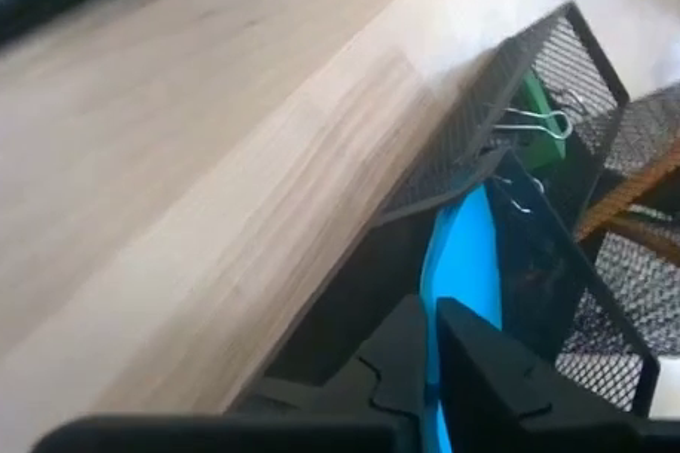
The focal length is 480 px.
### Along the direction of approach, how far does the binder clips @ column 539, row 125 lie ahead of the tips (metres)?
Looks like 0.108 metres.

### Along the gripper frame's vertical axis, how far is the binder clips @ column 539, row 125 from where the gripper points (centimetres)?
You'd move 3.5 centimetres up.

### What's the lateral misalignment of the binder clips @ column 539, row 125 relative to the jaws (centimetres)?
Probably 5.5 centimetres right.

